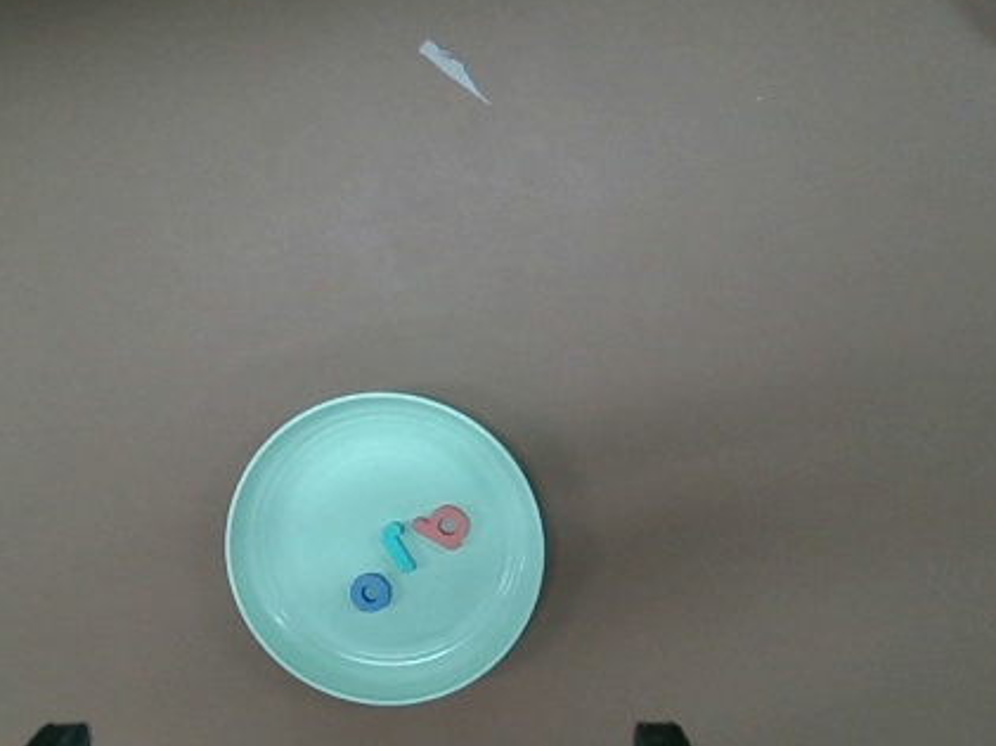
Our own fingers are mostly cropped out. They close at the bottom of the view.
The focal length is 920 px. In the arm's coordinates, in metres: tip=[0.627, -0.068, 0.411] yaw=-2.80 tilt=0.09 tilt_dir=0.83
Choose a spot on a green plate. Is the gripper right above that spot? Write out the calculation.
Green plate: pixel (386, 550)
Where the gripper would land: (458, 413)
Gap right in the picture ≈ -0.048 m
Gap up in the picture ≈ -0.089 m
Picture right, in the arm's axes = (cos(yaw), sin(yaw)) = (cos(-2.80), sin(-2.80)) = (-0.942, -0.335)
Picture up, in the arm's axes = (-sin(yaw), cos(yaw)) = (0.335, -0.942)
Move = gap right * picture right + gap up * picture up = -0.048 * (-0.942, -0.335) + (-0.089) * (0.335, -0.942) = (0.015, 0.100) m
New position = tip + move = (0.627, -0.068) + (0.015, 0.100) = (0.642, 0.032) m
Length of the move = sqrt(0.015^2 + 0.100^2) = 0.101 m
Lined up (within 0.02 m)? 0.101 >= 0.02, so no
